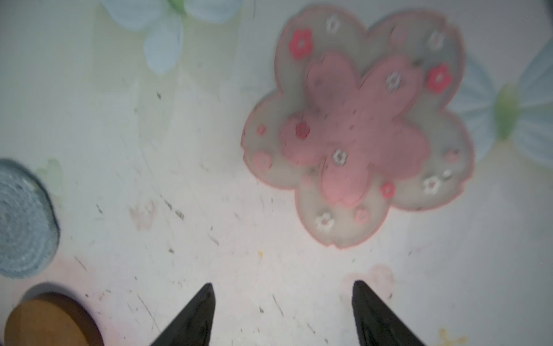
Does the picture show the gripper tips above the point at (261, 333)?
Yes
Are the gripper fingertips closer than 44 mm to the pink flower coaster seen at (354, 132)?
No
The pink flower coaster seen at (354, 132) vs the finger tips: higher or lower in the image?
Higher
